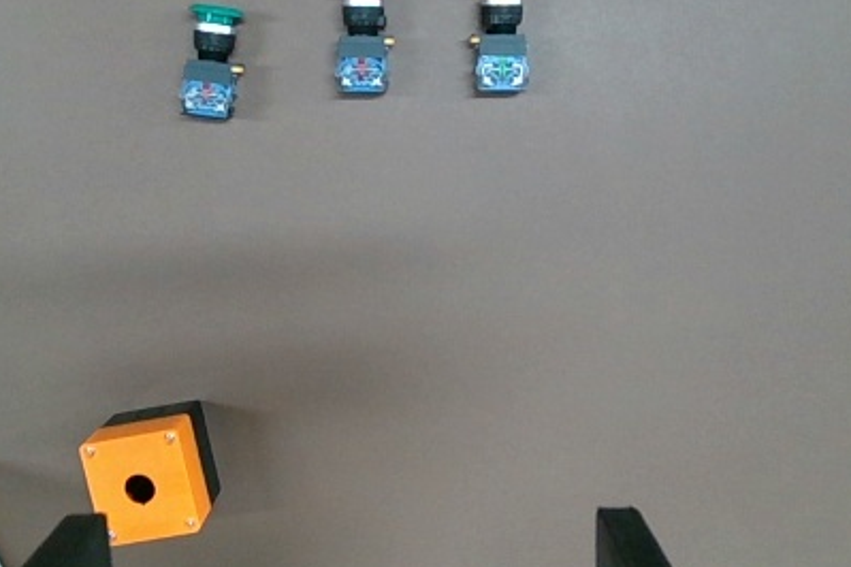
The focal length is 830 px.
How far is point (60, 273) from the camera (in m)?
0.627
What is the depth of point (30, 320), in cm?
63.3
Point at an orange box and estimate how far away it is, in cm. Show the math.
Position in the image: (150, 467)
Opposite edges: (137, 412), (164, 535)
Size in the image = √((164 - 137)² + (535 - 412)²) = 126 px
True size ≈ 9.1 cm
Distance = focal length × true size / size in the image = 830 × 9.1 / 126 = 59.9 cm
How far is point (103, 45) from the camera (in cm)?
60.2
